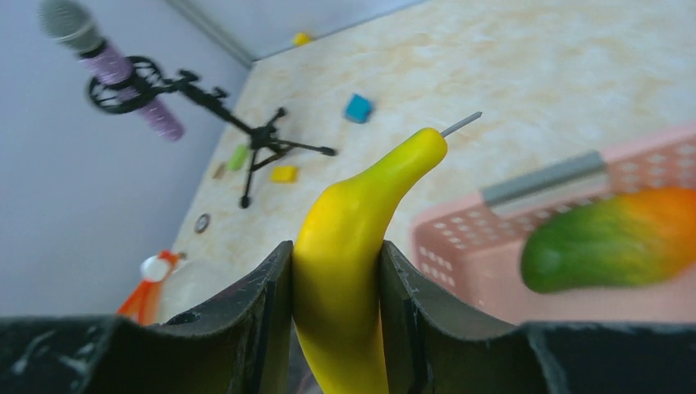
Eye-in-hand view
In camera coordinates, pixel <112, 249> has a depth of 68.3 cm.
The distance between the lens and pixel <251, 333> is 6.8 cm.
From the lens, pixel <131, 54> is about 69.1 cm away.
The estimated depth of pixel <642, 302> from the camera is 25.0 cm.
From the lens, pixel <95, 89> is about 45.7 cm away.
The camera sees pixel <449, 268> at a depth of 30.4 cm.
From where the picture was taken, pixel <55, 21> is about 37.2 cm away.
